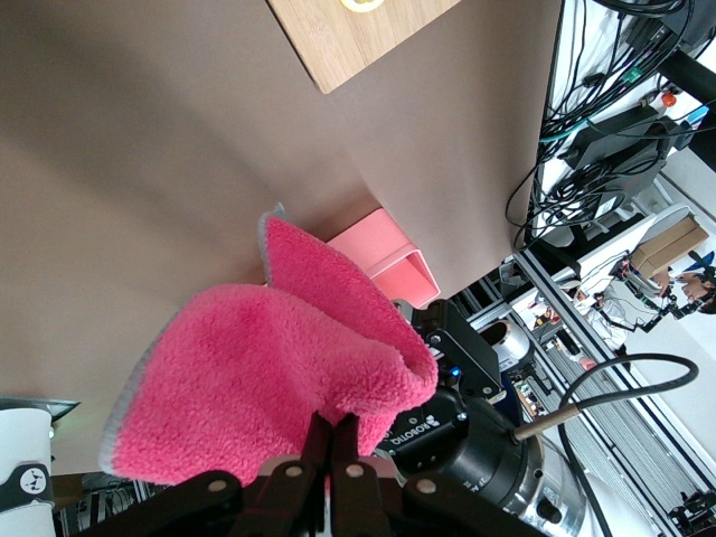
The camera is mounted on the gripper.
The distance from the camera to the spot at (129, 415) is 155 millimetres.
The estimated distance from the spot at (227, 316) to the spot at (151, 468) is 61 millimetres.
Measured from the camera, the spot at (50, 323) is 553 millimetres away.
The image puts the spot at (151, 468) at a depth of 153 millimetres.
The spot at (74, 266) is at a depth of 495 millimetres.
